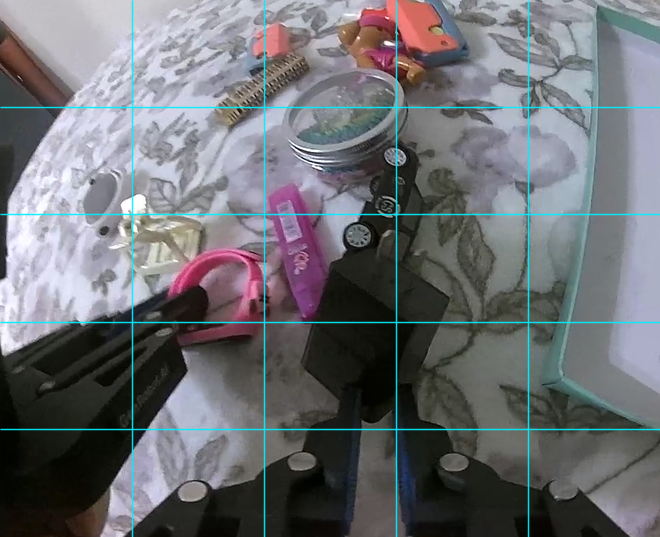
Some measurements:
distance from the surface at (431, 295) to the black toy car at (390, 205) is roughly 48 mm
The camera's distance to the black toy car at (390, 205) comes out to 149 mm.
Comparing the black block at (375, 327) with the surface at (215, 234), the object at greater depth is the surface at (215, 234).
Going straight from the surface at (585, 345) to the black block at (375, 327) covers 95 mm.
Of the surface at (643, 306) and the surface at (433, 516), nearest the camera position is the surface at (433, 516).
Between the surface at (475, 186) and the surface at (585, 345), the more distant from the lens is the surface at (475, 186).
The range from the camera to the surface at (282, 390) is 163 mm.
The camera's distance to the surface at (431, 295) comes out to 120 mm.
